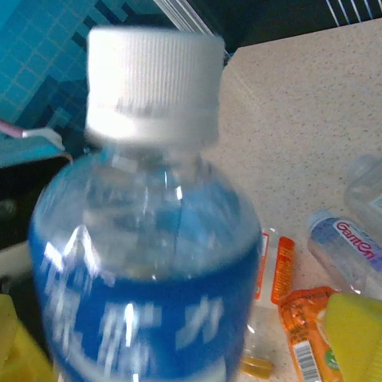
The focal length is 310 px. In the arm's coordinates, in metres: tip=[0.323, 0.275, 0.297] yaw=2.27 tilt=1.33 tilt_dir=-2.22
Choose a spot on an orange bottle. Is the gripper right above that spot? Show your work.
Orange bottle: pixel (307, 335)
Spot straight below the gripper: (169, 309)
Error right in the picture ≈ -0.036 m (as if seen from straight overhead; perspective puts the point's pixel right of the landing spot)
Error up in the picture ≈ 0.063 m (as if seen from straight overhead; perspective puts the point's pixel below the landing spot)
Picture right, in the arm's axes = (cos(yaw), sin(yaw)) = (cos(2.27), sin(2.27)) = (-0.644, 0.765)
Picture up, in the arm's axes = (-sin(yaw), cos(yaw)) = (-0.765, -0.644)
Move = error right × picture right + error up × picture up = -0.036 × (-0.644, 0.765) + 0.063 × (-0.765, -0.644) = (-0.025, -0.068) m
Goal = tip + move = (0.323, 0.275) + (-0.025, -0.068) = (0.298, 0.207) m
Distance to move = √((-0.025)² + (-0.068)²) = 0.072 m
Lined up (within 0.02 m)? 0.072 ≥ 0.02, so no
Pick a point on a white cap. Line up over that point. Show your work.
White cap: pixel (151, 83)
Spot straight below the gripper: (169, 309)
Error right in the picture ≈ 0.040 m (as if seen from straight overhead; perspective puts the point's pixel left of the landing spot)
Error up in the picture ≈ 0.015 m
Picture right, in the arm's axes = (cos(yaw), sin(yaw)) = (cos(2.27), sin(2.27)) = (-0.644, 0.765)
Picture up, in the arm's axes = (-sin(yaw), cos(yaw)) = (-0.765, -0.644)
Move = error right × picture right + error up × picture up = 0.040 × (-0.644, 0.765) + 0.015 × (-0.765, -0.644) = (-0.037, 0.021) m
Goal = tip + move = (0.323, 0.275) + (-0.037, 0.021) = (0.286, 0.296) m
Distance to move = √((-0.037)² + 0.021²) = 0.043 m
Lined up before moving (within 0.02 m)? 0.043 ≥ 0.02, so no
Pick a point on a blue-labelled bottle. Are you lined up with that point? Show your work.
Blue-labelled bottle: pixel (351, 243)
Spot straight below the gripper: (169, 309)
Error right in the picture ≈ 0.029 m
Error up in the picture ≈ 0.132 m
Picture right, in the arm's axes = (cos(yaw), sin(yaw)) = (cos(2.27), sin(2.27)) = (-0.644, 0.765)
Picture up, in the arm's axes = (-sin(yaw), cos(yaw)) = (-0.765, -0.644)
Move = error right × picture right + error up × picture up = 0.029 × (-0.644, 0.765) + 0.132 × (-0.765, -0.644) = (-0.120, -0.063) m
Goal = tip + move = (0.323, 0.275) + (-0.120, -0.063) = (0.203, 0.212) m
Distance to move = √((-0.120)² + (-0.063)²) = 0.136 m
Lined up (within 0.02 m)? 0.136 ≥ 0.02, so no
